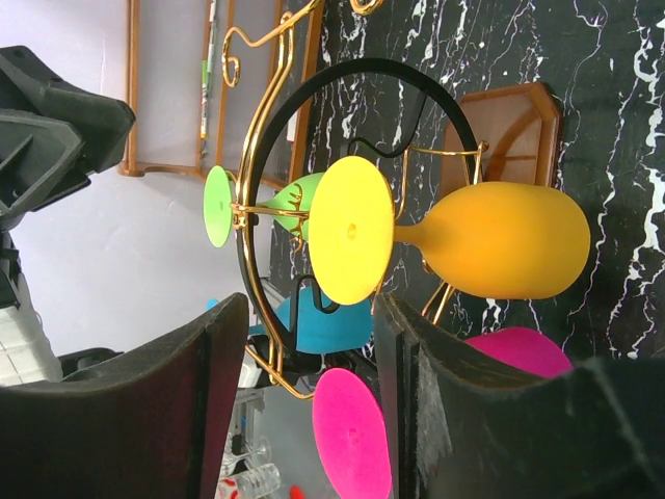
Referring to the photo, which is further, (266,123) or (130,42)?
(130,42)

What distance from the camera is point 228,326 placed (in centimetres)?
12.4

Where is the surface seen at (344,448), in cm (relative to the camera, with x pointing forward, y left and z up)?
(23.1, -0.6, -11.1)

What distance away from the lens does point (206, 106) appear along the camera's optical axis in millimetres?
770

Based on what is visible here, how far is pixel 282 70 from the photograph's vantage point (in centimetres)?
28.2

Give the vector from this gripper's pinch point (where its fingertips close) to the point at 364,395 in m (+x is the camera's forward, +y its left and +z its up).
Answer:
(0.060, -0.024, -0.056)

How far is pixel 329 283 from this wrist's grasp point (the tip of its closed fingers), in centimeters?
7.1

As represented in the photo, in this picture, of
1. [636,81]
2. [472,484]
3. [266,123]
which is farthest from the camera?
[636,81]

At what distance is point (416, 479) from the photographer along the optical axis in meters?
0.098

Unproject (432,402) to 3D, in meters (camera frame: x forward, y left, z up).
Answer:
(0.083, -0.020, -0.031)

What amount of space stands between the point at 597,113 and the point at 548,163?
55 mm

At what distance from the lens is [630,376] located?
36mm

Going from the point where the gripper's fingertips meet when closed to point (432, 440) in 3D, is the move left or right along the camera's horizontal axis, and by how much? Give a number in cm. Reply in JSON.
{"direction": "right", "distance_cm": 2.9}

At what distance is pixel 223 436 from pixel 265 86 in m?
0.810

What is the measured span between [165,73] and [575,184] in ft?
2.343

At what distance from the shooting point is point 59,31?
664 mm

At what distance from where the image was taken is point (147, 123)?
769 millimetres

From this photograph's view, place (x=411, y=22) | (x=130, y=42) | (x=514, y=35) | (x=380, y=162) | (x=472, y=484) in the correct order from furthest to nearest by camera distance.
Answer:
1. (x=130, y=42)
2. (x=380, y=162)
3. (x=411, y=22)
4. (x=514, y=35)
5. (x=472, y=484)

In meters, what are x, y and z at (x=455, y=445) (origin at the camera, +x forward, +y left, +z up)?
(0.070, -0.021, -0.033)

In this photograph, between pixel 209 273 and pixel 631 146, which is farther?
pixel 209 273

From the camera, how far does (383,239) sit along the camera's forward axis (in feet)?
0.611

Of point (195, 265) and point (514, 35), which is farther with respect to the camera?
point (195, 265)

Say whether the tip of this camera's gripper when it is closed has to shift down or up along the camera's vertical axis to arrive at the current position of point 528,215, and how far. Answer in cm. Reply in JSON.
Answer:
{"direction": "up", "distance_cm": 4.0}

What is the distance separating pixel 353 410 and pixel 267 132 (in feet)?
0.614

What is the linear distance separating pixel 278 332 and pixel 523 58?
35.7 cm

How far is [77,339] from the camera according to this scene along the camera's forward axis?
82.8 cm

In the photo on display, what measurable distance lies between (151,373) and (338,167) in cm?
16.0
